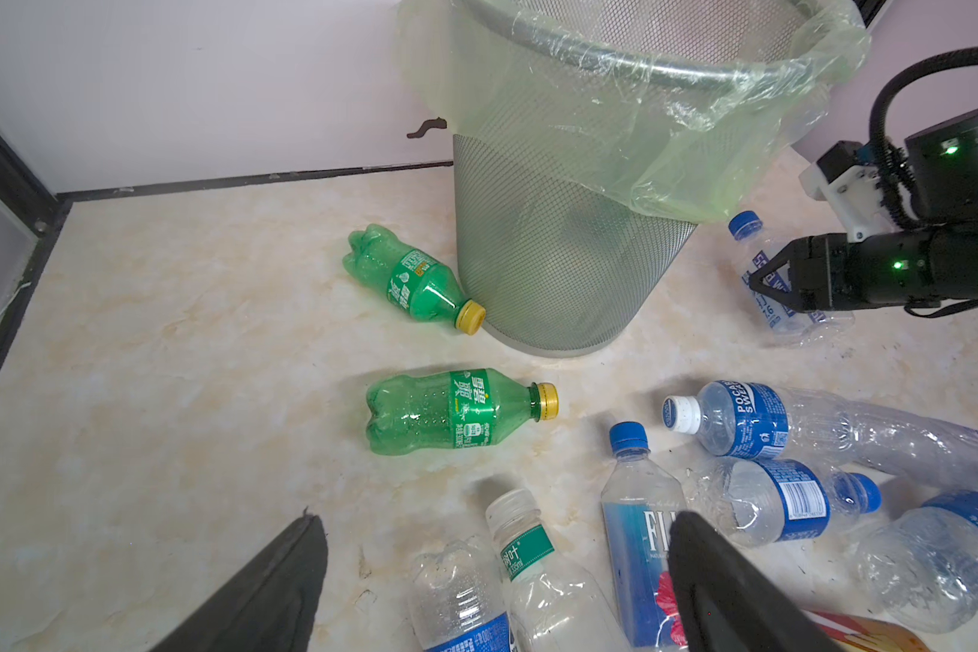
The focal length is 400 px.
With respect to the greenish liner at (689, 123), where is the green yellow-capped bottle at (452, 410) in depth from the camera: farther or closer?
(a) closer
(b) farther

(b)

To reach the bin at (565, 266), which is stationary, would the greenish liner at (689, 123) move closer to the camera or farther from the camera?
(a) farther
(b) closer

(a)

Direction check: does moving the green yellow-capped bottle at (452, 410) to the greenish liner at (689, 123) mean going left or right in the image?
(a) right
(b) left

(a)

